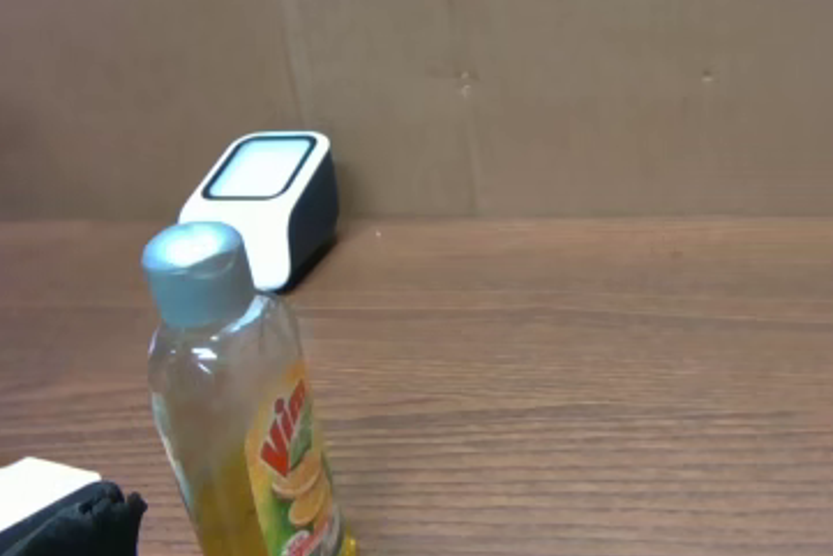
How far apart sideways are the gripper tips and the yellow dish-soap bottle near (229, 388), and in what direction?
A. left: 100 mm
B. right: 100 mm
A
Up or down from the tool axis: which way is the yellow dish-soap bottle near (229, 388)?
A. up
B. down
B
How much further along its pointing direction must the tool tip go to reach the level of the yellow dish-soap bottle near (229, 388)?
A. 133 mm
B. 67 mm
A
